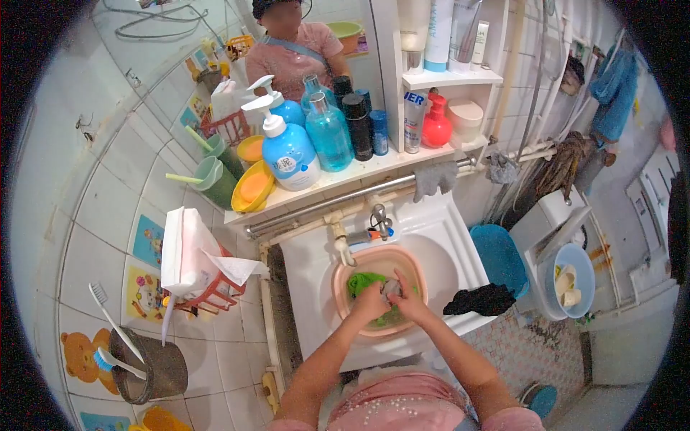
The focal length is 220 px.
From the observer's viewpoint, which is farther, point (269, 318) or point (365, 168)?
point (269, 318)

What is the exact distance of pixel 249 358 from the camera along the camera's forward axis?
0.412 m

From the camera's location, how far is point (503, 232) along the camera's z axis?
1.024 meters

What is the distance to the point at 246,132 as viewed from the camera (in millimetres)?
549

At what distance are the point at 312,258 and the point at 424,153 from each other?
1.518ft

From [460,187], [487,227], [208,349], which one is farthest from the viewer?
[487,227]

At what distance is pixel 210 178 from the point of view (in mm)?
340

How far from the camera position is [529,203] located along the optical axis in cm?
88.9

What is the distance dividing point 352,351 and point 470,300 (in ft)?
1.214

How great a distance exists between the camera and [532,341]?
0.996 m

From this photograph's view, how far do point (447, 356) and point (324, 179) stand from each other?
0.434m

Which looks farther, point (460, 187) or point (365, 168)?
point (460, 187)

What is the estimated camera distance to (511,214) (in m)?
0.985

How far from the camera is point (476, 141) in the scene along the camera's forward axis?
39.6cm

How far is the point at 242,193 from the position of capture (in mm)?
394

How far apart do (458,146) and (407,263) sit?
0.396 metres

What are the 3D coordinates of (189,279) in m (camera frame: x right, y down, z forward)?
(-0.181, 0.059, 0.200)

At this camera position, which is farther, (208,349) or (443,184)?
(443,184)

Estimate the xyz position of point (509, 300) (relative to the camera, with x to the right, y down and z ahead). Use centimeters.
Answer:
(46.7, 21.1, 49.2)

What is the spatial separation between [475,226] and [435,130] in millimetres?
867

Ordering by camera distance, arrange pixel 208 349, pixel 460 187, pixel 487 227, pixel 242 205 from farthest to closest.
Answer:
pixel 487 227, pixel 460 187, pixel 242 205, pixel 208 349

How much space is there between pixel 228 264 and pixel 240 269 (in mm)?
19

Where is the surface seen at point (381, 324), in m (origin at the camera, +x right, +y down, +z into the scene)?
(0.104, 0.303, 0.642)
